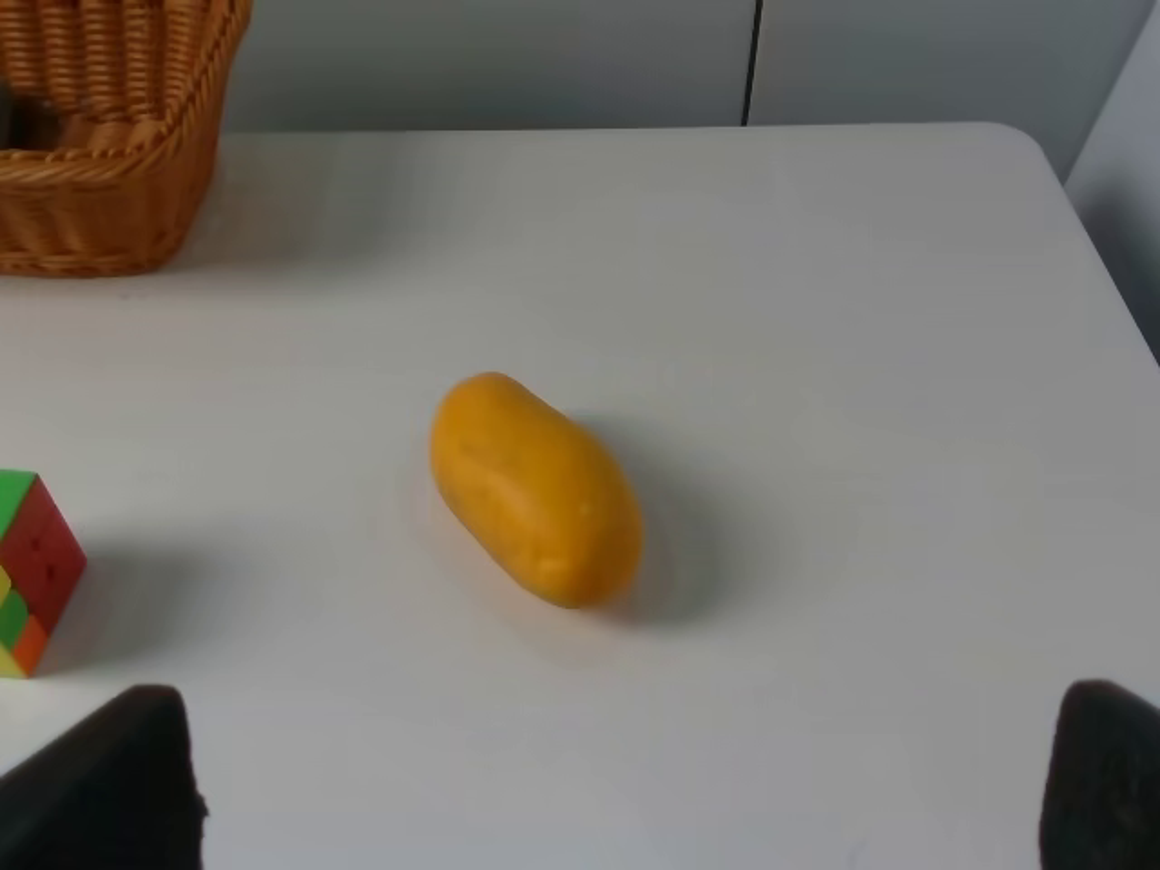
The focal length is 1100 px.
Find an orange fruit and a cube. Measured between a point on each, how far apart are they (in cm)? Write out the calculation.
Orange fruit: pixel (533, 486), depth ≈ 41.1 cm
Cube: pixel (35, 570), depth ≈ 40.9 cm
Difference in the image plane ≈ 18.5 cm
Depth difference = 41.1 − 40.9 = 0.2 cm
Distance = √(difference in the image plane² + depth difference²) = √(18.5² + 0.2²) = 18.5 cm
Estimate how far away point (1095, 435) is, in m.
0.517
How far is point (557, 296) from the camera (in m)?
0.567
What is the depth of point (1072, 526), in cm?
48.0
